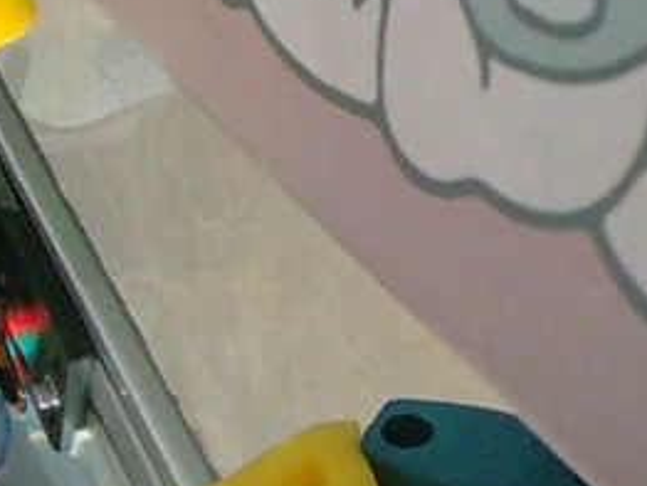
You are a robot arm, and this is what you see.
In this image, which is closer: point (191, 119) or point (154, 351)?
point (191, 119)
i need the depth for point (16, 272)
No need to be exact.
approximately 419 mm
In this picture, how far from the camera is point (25, 11)? No need to be exact.
approximately 119 mm
What's the z-distance of point (60, 141) from the camera? No need to be exact.
approximately 364 mm
What distance separates point (114, 129) from the camera? No need to be exact.
approximately 314 mm
What distance is point (290, 297) from the camera at? No need to be exact.
approximately 238 mm
